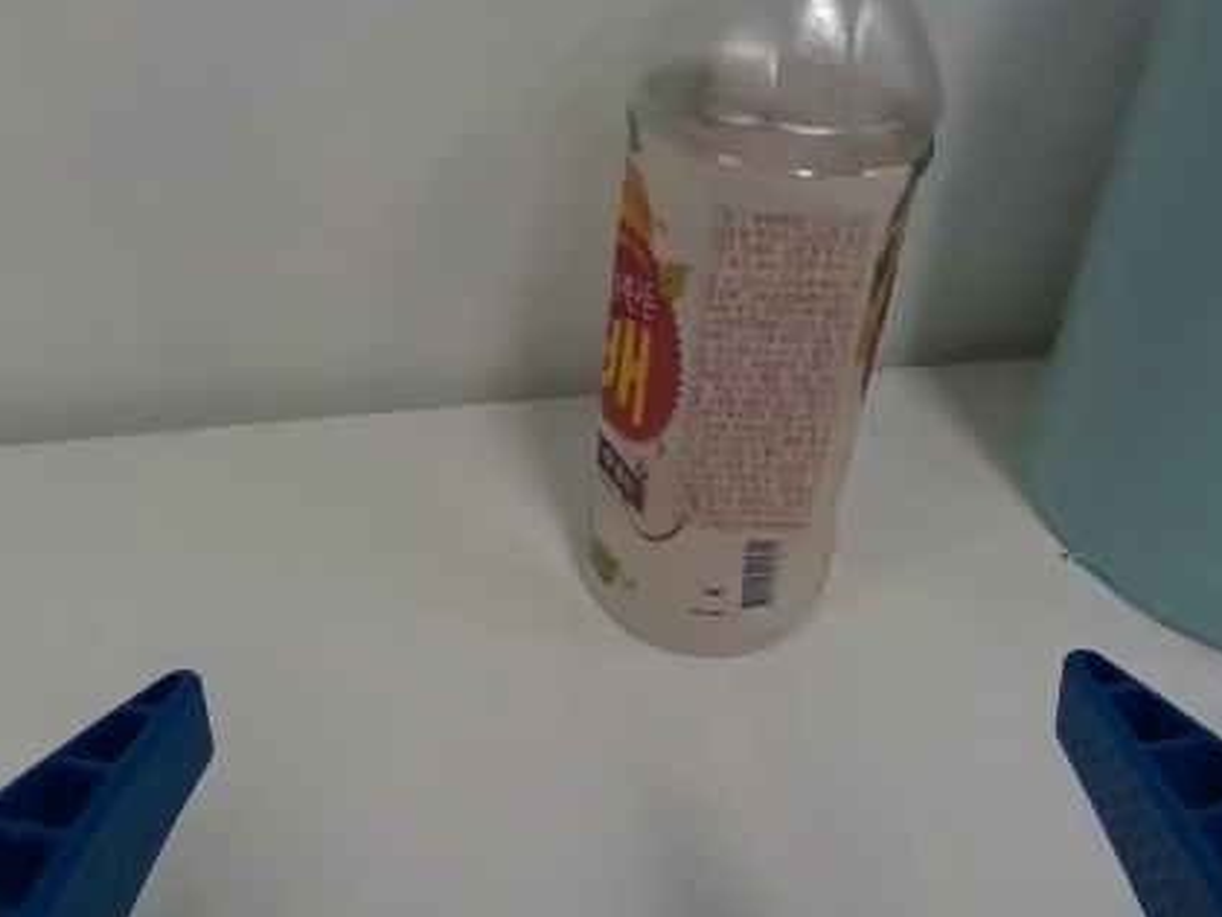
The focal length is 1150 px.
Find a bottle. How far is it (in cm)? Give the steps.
Pixel: (752, 225)
Opposite edges: (623, 176), (902, 246)
Size in pixels = sqrt((902 - 623)^2 + (246 - 176)^2) = 288 px
Physical size: about 6.3 cm
Depth = focal length * physical size / size in pixels = 1150 * 6.3 / 288 = 25.2 cm
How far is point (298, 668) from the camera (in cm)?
28.6
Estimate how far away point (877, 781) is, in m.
0.269
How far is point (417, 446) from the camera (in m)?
0.369
